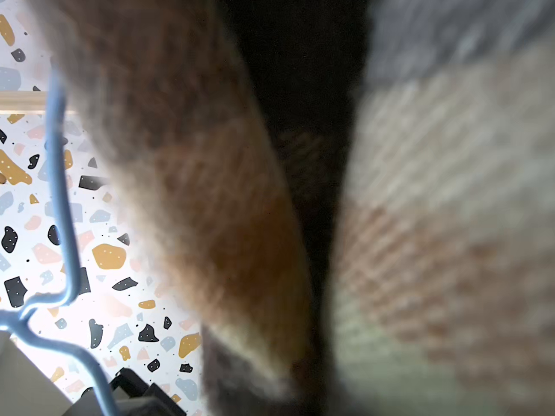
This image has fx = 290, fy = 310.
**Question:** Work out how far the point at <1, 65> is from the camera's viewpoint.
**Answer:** 52.7 centimeters

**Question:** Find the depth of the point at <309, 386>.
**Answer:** 6.2 centimeters

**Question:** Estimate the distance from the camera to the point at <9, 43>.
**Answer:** 52.6 centimeters

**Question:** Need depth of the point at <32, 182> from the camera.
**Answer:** 56.0 centimeters

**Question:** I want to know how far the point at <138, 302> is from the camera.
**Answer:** 62.4 centimeters

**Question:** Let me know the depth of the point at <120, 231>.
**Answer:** 60.4 centimeters

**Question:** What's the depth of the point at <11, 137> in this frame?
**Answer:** 54.5 centimeters

